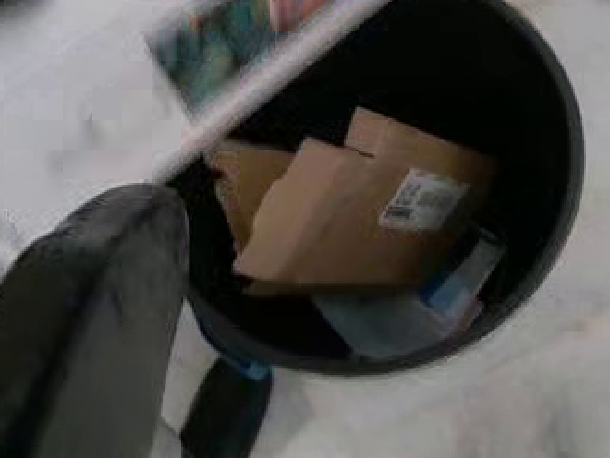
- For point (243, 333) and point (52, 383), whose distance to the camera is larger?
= point (243, 333)
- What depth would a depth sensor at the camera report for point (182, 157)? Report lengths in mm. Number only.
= 254
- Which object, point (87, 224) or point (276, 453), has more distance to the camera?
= point (276, 453)
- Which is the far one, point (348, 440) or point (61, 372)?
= point (348, 440)
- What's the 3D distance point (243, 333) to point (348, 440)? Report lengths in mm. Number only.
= 277
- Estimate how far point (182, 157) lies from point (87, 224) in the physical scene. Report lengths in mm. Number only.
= 173
